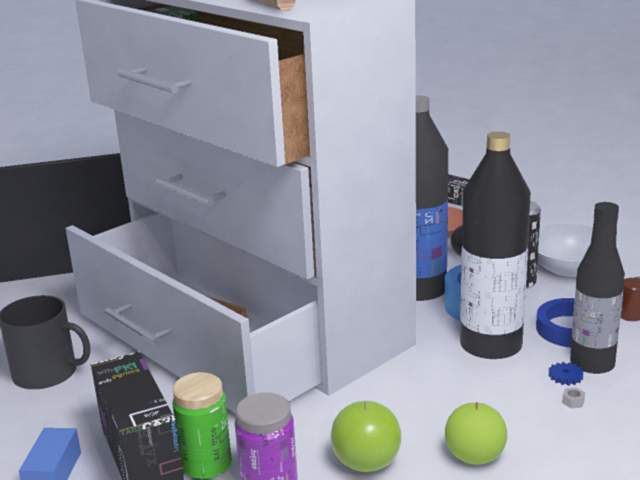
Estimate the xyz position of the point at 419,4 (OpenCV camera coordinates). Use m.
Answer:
(0.365, -0.864, 3.460)

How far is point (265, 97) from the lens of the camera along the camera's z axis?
3.466 feet

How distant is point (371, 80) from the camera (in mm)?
1126

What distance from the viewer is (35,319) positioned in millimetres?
1338

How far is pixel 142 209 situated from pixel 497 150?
0.580 m

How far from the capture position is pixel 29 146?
221.4cm

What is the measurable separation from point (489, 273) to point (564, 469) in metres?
0.278

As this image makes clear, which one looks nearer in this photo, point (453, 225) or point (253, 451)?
point (253, 451)

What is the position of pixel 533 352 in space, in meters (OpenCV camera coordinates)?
(0.298, 0.157, 1.315)

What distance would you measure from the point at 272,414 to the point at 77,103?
1.692 meters

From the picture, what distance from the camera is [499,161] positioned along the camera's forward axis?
120.6 cm

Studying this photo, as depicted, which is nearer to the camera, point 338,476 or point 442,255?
point 338,476

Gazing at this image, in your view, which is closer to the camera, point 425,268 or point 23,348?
point 23,348

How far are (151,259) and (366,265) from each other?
43.3cm

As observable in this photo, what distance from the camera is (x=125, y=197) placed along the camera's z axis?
1.540 meters

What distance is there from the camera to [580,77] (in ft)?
8.257

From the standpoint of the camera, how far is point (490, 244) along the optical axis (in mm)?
1230

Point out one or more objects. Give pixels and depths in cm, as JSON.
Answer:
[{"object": "jar", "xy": [265, 438], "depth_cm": 102.3}, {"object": "gear", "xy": [565, 373], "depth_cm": 125.0}]
